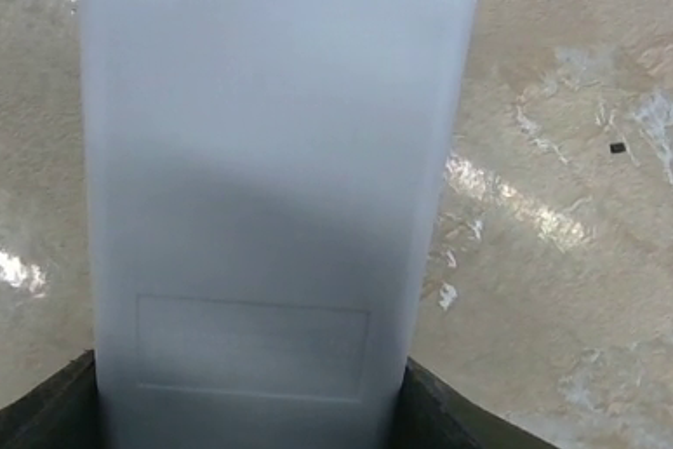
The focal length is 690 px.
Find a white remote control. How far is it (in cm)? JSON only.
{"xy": [279, 2], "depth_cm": 8.6}
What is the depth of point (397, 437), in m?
0.116
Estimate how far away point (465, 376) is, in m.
0.155
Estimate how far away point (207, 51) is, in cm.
8.9
